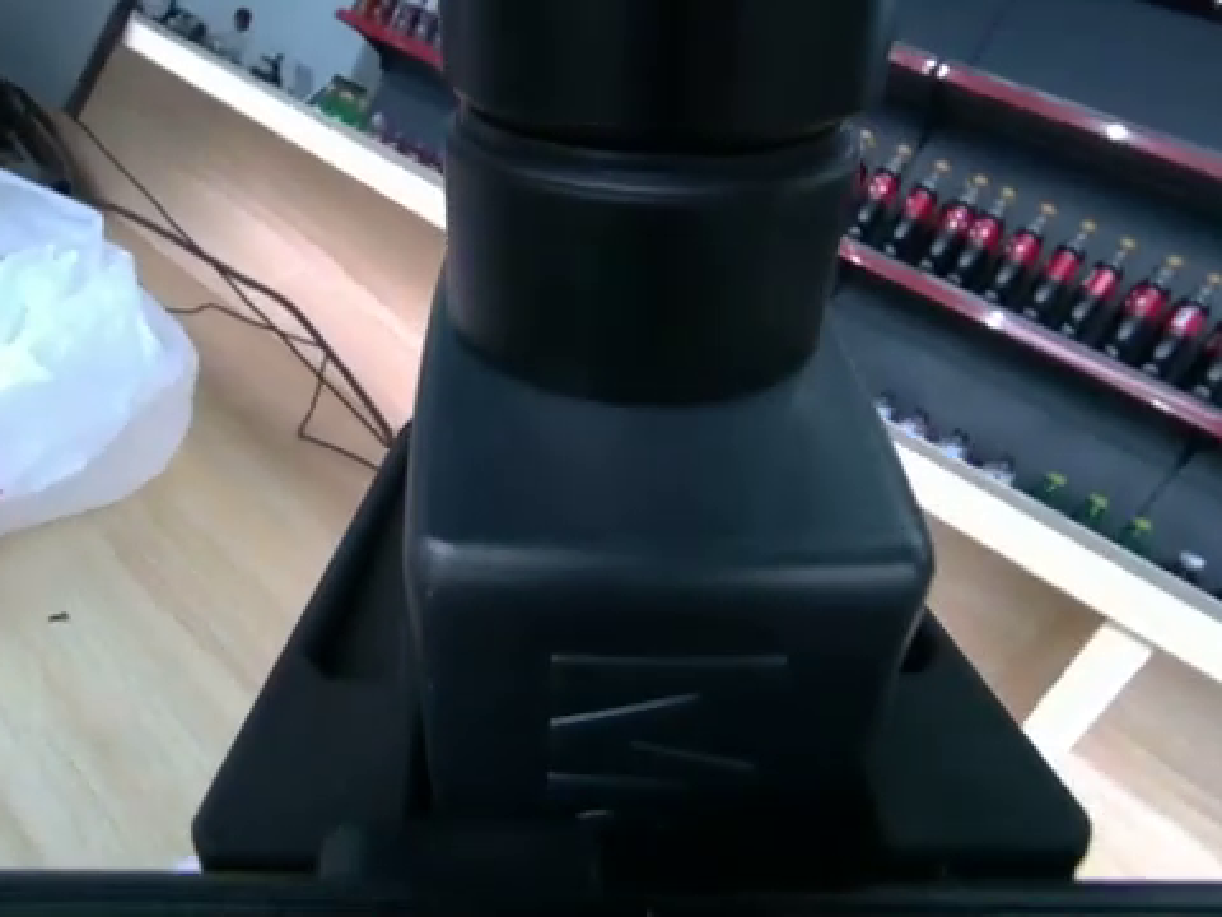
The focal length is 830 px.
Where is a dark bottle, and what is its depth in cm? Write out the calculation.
Pixel: (1136, 329)
Opposite edges: (1123, 361), (1163, 259)
Span in pixels = √((1163 - 1123)² + (361 - 259)²) = 110 px
True span ≈ 19.5 cm
Depth = focal length × true span / span in pixels = 830 × 19.5 / 110 = 147.1 cm
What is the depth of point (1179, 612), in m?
0.287
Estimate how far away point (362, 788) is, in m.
0.068
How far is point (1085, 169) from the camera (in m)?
1.545
